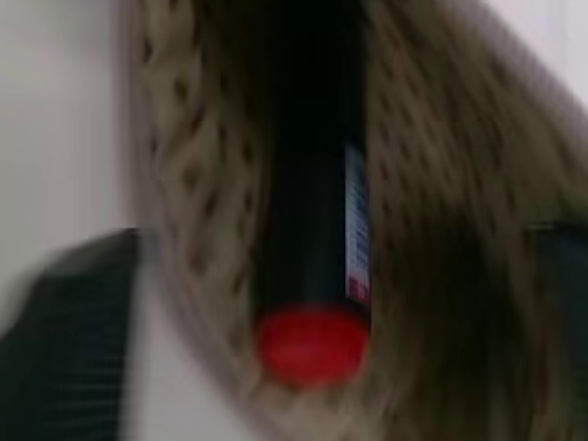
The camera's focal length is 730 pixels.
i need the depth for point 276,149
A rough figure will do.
15 cm
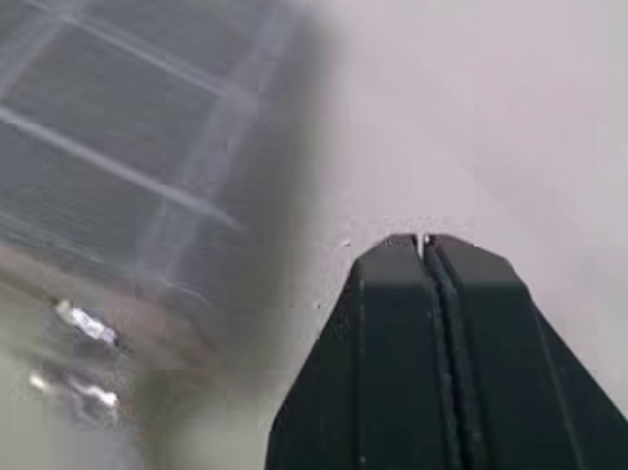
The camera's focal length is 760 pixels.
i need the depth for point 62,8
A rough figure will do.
18 cm
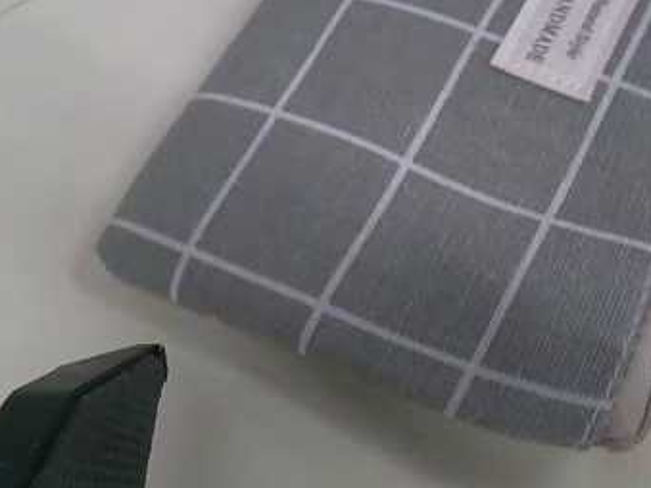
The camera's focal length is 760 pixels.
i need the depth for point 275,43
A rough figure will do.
19 cm
